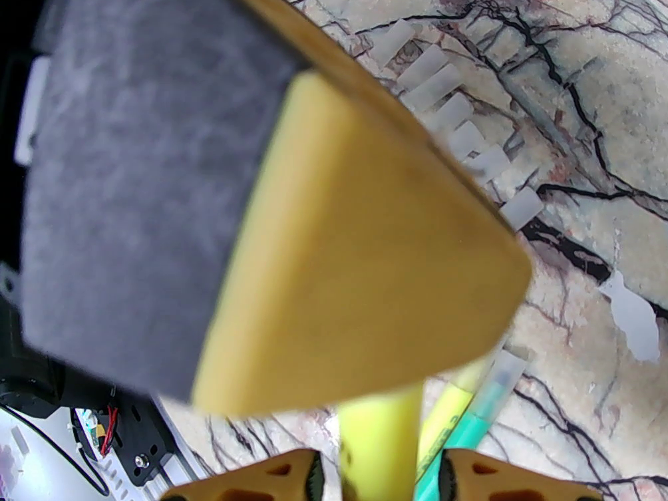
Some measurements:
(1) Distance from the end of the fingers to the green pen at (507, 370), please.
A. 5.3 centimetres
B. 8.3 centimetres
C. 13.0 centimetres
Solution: C
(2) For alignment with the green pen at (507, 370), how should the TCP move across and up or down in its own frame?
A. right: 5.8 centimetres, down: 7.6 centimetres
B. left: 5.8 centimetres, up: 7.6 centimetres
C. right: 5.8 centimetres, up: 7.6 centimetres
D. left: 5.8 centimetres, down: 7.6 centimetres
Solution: A
